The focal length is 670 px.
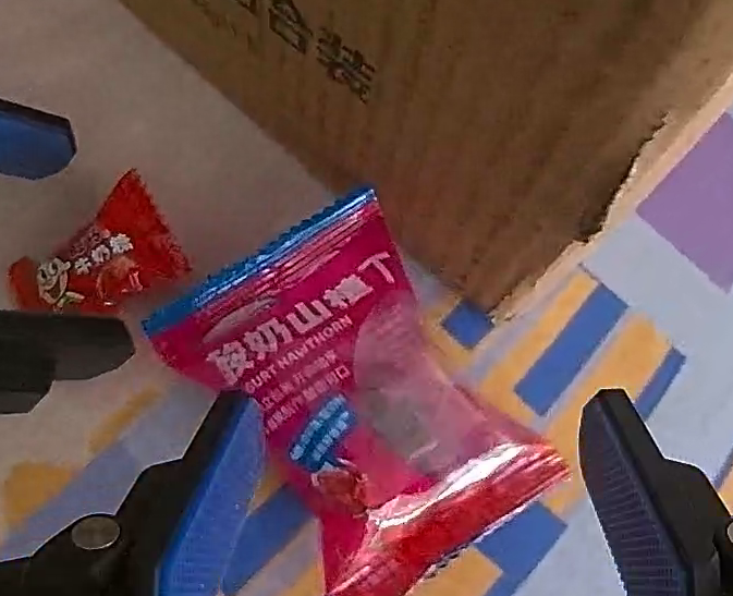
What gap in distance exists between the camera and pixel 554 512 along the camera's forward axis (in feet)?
0.476

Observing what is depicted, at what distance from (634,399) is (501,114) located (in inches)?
3.70

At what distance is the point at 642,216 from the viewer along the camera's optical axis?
0.174 meters

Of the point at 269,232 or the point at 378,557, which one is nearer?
the point at 378,557

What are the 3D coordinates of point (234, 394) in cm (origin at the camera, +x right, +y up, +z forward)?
(-2.3, -1.7, 11.6)

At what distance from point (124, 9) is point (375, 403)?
13.8 cm

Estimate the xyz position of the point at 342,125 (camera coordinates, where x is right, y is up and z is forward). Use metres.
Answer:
(-0.005, 0.035, 0.133)

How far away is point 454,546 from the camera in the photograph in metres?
0.126

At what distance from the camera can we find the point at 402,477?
0.123 m

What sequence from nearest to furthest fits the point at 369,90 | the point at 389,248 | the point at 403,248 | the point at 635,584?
the point at 635,584 → the point at 369,90 → the point at 389,248 → the point at 403,248

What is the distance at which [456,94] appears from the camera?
9.8cm

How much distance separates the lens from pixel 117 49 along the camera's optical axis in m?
0.173

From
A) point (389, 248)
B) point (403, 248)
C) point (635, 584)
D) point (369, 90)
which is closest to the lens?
point (635, 584)

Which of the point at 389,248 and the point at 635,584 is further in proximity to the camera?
the point at 389,248

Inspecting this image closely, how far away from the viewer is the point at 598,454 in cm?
10.7

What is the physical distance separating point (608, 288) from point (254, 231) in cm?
9.1

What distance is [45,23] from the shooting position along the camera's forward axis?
6.84 inches

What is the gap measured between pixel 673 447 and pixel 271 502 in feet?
0.319

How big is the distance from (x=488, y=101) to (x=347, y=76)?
1.32 inches

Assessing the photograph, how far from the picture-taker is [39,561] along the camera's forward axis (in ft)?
0.238

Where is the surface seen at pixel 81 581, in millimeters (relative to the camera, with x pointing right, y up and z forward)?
(-34, -34, 70)

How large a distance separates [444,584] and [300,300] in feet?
0.228

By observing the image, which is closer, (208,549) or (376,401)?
(208,549)
